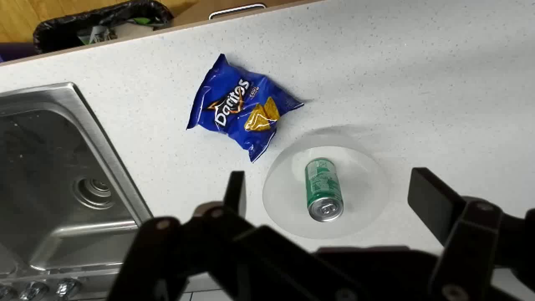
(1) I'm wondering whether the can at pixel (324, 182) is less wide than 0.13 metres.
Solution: yes
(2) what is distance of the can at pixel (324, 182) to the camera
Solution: around 48.8 centimetres
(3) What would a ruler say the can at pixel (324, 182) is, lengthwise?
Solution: around 11.2 centimetres
